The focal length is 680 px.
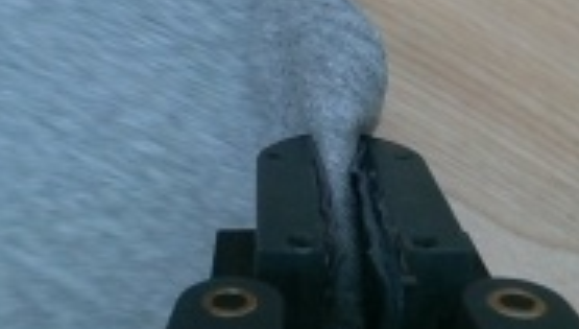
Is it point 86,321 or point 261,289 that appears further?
point 86,321

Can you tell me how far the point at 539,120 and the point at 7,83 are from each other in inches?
4.06

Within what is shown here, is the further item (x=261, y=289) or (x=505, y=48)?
(x=505, y=48)

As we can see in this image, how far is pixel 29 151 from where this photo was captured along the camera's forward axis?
116mm

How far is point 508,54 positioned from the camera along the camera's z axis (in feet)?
0.47

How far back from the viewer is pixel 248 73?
4.82 inches

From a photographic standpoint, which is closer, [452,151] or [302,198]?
[302,198]

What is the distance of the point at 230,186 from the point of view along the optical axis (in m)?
0.11

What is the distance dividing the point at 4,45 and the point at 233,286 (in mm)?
80

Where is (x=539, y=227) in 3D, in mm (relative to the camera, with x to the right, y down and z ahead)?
(47, 12, 129)

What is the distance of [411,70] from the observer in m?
0.14

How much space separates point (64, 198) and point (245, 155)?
0.101ft

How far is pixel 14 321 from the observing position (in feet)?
0.32

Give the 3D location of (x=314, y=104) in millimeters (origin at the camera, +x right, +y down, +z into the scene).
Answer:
(4, -10, 109)

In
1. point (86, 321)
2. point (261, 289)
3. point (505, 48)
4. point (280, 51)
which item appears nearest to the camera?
point (261, 289)

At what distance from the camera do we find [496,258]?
12.7cm

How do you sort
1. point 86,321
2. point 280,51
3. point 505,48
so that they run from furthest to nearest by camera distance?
1. point 505,48
2. point 280,51
3. point 86,321

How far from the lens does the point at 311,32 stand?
11.8 cm

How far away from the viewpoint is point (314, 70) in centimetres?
11.3

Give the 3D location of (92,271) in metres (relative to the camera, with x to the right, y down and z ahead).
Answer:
(-0.030, 0.016, 0.103)

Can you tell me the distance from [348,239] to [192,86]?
0.148 feet

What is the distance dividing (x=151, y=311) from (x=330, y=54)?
5.0cm

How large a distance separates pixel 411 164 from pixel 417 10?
62 mm
